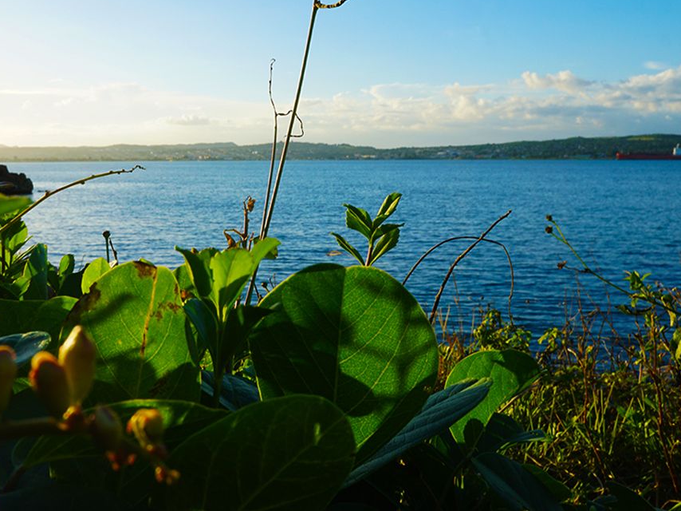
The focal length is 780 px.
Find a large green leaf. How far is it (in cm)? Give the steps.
Location: (84, 447)
Edge pixels: (21, 462), (226, 412)
Size in pixels = sqrt((226 - 21)^2 + (462 - 412)^2) = 211 px
Real size: about 9.0 cm
Depth = focal length * real size / size in pixels = 780 * 9.0 / 211 = 33.3 cm
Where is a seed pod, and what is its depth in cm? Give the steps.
Location: (78, 363)
Edge pixels: (76, 326), (79, 405)
Size in pixels = sqrt((79 - 76)^2 + (405 - 326)^2) = 79 px
Real size: about 2.4 cm
Depth = focal length * real size / size in pixels = 780 * 2.4 / 79 = 23.7 cm
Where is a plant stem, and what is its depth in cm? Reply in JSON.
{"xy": [293, 110], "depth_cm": 62.8}
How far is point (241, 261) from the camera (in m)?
0.39
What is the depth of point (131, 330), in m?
0.39
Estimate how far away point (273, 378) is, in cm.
43.4
